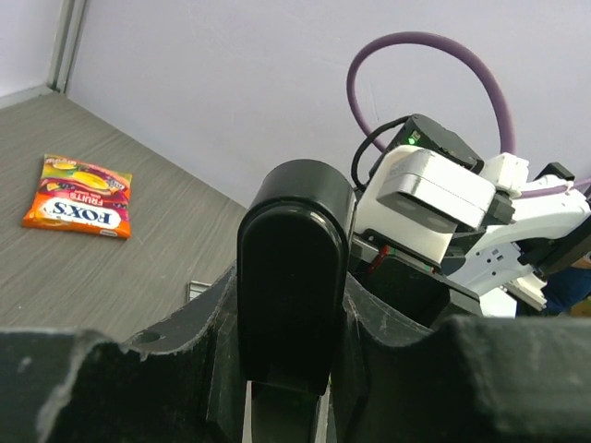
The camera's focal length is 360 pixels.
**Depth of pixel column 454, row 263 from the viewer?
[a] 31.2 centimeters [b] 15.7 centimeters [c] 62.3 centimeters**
a

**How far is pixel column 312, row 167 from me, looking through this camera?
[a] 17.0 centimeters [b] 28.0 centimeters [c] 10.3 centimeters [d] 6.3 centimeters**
c

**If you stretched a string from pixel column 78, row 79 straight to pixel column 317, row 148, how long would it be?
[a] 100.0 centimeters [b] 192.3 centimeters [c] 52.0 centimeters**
c

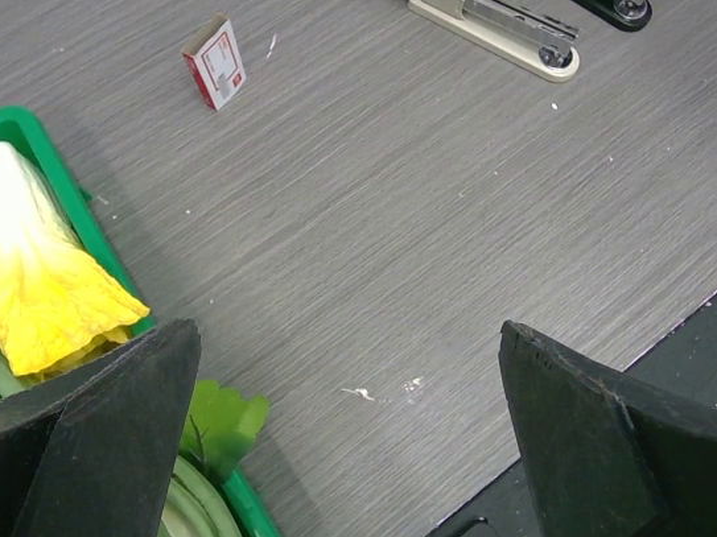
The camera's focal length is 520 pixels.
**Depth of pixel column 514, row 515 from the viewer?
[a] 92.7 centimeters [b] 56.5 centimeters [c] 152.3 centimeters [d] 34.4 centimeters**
d

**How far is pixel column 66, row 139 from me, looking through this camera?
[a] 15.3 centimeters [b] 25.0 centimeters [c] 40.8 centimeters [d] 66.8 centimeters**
c

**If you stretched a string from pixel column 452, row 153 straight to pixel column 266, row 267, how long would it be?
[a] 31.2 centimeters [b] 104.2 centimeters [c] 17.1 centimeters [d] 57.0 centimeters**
c

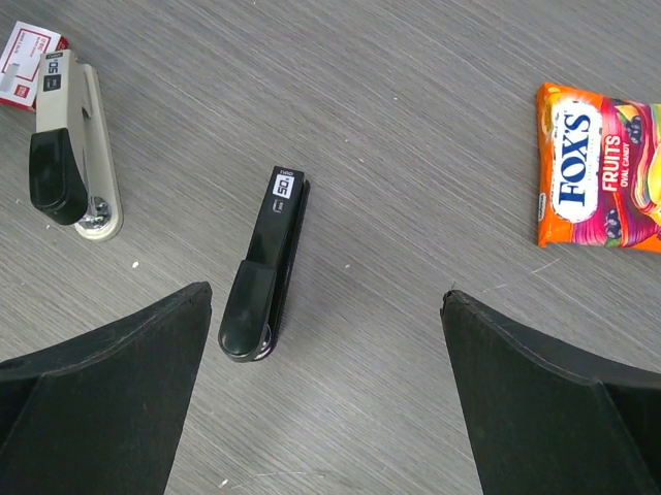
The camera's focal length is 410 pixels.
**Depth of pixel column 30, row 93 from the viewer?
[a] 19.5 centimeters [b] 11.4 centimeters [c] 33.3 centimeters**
c

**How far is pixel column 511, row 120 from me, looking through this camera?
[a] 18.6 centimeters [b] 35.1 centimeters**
b

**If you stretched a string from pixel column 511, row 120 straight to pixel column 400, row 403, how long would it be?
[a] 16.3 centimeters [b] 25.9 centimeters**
b

